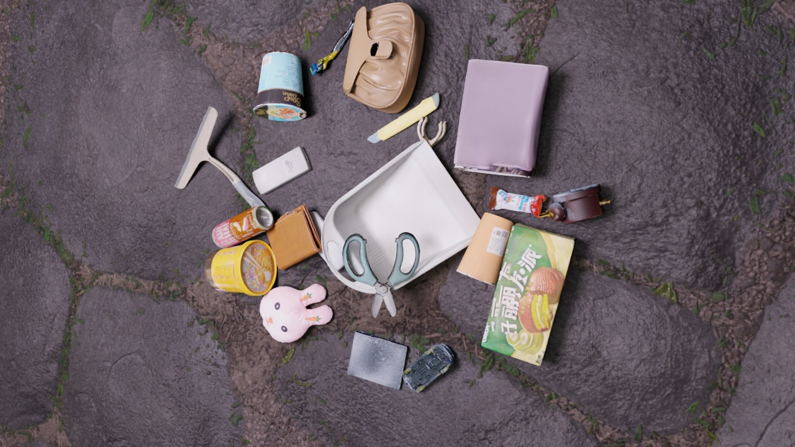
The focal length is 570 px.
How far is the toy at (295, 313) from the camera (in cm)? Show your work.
Edges: (259, 312), (333, 312)
True size parallel to the image plane ≈ 15.8 cm
Apparent size = 333 - 259 = 74 px
Distance from the camera = focal length × true size / apparent size = 570 × 15.8 / 74 = 121.7 cm
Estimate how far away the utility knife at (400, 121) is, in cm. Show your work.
Edges: (371, 142), (439, 97)
True size parallel to the image plane ≈ 16.5 cm
Apparent size = √((439 - 371)² + (142 - 97)²) = 82 px
Distance from the camera = focal length × true size / apparent size = 570 × 16.5 / 82 = 114.7 cm
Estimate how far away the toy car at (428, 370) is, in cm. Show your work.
Edges: (407, 386), (450, 348)
True size parallel to the image plane ≈ 11.3 cm
Apparent size = √((450 - 407)² + (386 - 348)²) = 57 px
Distance from the camera = focal length × true size / apparent size = 570 × 11.3 / 57 = 113.0 cm
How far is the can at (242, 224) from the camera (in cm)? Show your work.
Edges: (213, 240), (272, 213)
True size parallel to the image plane ≈ 14.1 cm
Apparent size = √((272 - 213)² + (240 - 213)²) = 65 px
Distance from the camera = focal length × true size / apparent size = 570 × 14.1 / 65 = 123.6 cm
